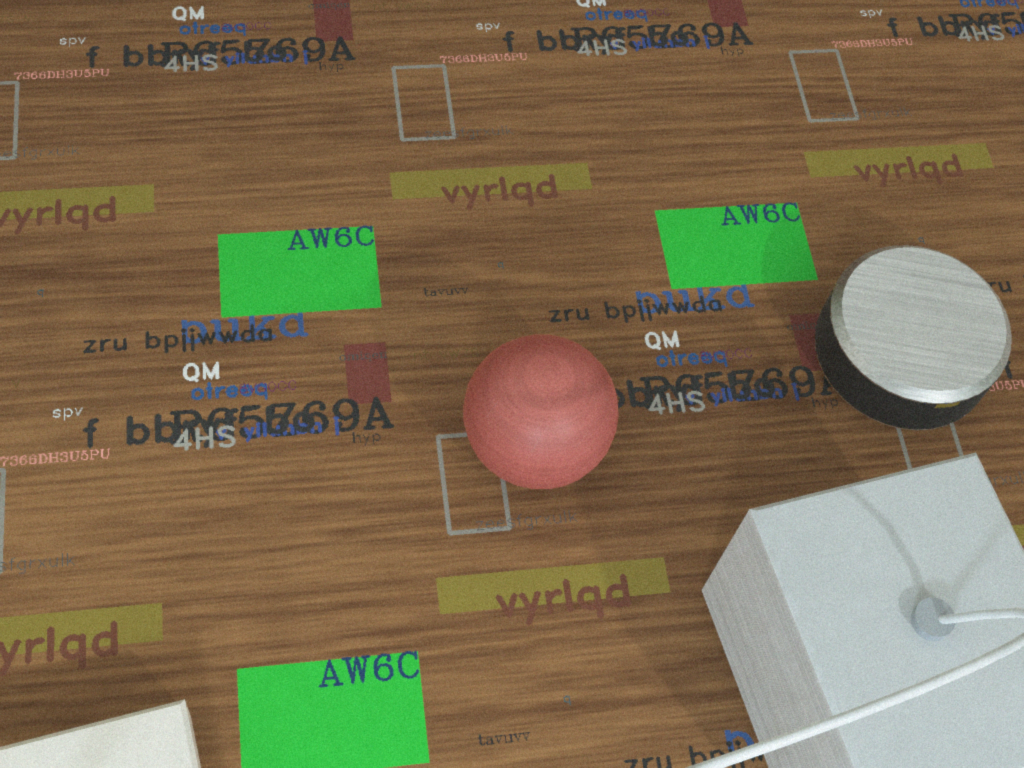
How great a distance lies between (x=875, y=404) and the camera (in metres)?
0.660

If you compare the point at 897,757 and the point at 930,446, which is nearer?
the point at 897,757

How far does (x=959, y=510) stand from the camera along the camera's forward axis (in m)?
0.553

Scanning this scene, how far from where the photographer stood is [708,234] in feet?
2.352

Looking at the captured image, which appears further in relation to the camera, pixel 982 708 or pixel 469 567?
pixel 469 567

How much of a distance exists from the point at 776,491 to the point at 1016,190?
22.8 cm

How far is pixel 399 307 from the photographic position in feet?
2.230

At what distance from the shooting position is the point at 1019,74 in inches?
31.03

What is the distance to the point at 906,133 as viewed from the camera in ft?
2.495

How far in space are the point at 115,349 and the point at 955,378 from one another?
0.379 metres

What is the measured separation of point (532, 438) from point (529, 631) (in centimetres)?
8.4

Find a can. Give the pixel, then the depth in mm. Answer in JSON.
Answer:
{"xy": [912, 337], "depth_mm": 657}

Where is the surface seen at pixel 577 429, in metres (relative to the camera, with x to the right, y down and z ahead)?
(0.027, 0.019, 0.593)

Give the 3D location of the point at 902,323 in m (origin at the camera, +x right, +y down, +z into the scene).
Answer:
(0.178, -0.028, 0.660)

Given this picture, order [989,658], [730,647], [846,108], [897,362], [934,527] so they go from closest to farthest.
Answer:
[989,658] < [934,527] < [730,647] < [897,362] < [846,108]

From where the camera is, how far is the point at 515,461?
0.598 meters

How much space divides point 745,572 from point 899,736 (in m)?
0.089

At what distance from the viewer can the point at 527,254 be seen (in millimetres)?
701
